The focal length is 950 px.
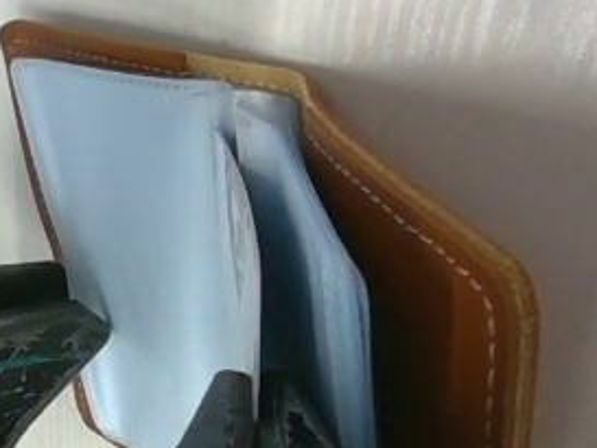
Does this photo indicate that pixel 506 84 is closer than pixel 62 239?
Yes

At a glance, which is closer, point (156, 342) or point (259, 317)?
point (259, 317)

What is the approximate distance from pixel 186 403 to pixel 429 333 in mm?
66

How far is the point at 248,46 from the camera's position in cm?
15.6

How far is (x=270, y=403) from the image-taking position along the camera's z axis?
0.125m

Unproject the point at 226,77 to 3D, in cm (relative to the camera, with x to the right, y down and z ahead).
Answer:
(-1.2, -2.4, 15.9)

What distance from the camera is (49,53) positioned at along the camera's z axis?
194mm

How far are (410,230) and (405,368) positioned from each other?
0.023m

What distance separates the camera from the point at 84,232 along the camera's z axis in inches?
7.71

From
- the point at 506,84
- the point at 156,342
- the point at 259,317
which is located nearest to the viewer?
the point at 506,84

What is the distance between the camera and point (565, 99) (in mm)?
118

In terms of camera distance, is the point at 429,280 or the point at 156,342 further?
the point at 156,342

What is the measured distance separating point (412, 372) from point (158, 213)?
5.8 cm

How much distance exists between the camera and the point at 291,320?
148 mm

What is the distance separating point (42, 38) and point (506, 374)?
0.396ft

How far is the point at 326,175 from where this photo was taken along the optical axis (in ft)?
0.480

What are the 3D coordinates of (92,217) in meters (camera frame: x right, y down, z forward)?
(-0.042, -0.001, 0.191)

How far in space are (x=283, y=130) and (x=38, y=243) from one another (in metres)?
0.108

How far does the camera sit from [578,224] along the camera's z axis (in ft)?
0.398

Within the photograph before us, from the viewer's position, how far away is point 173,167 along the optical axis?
0.548ft

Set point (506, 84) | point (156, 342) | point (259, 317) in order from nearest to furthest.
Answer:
1. point (506, 84)
2. point (259, 317)
3. point (156, 342)

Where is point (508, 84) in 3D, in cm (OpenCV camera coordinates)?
(2.7, -1.8, 12.3)
